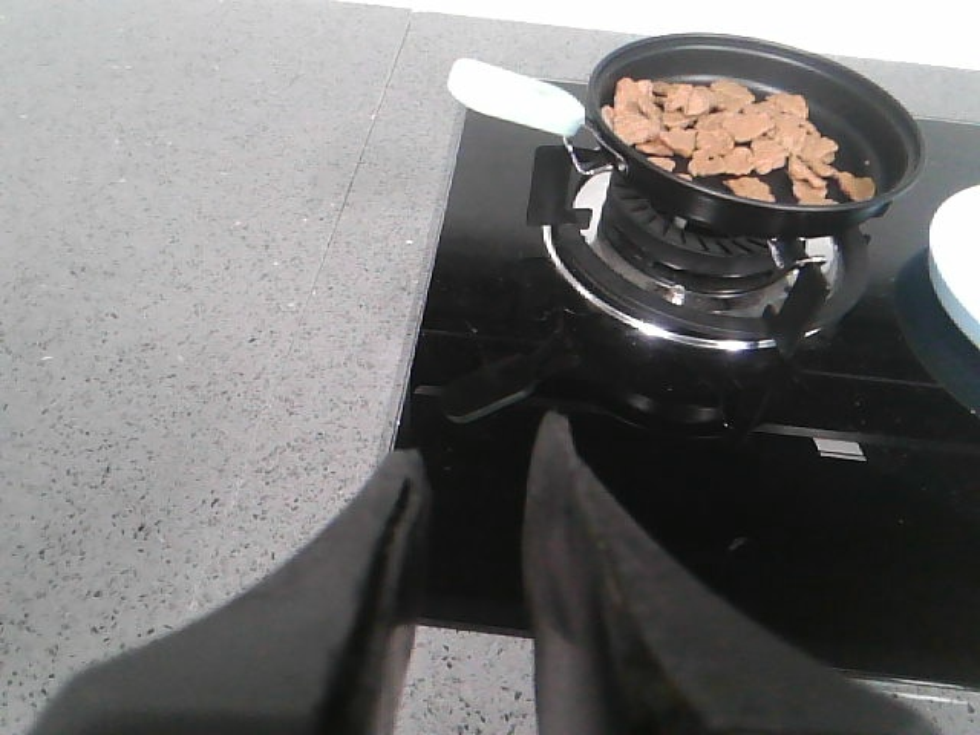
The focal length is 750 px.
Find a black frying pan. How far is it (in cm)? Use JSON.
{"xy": [876, 133], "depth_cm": 39.5}
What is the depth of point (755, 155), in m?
0.379
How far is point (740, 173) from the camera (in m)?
0.370
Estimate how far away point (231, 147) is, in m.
0.482
